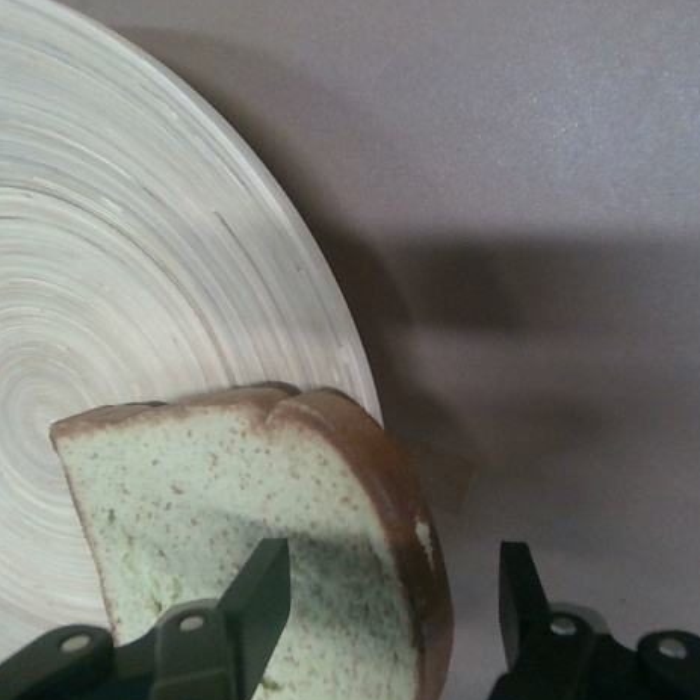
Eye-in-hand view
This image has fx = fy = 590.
Q1. For a person standing where the camera is and facing the same way, which hand, right or left, is nearer to the bread seen at (179, 486)?
A1. left

Q2. If the gripper's shell got scuffed by the bread seen at (179, 486), which side, left or right in the camera's view, would the scuff least likely be on?
A2. right

Q3. Which half of the picture would contain the part of the plate seen at (135, 262), right or left, after a flip that keeps the top and bottom edges where they are?
A3. right

Q4. Which border of the image, left or right, is farther from the plate seen at (135, 262)?
A4. right

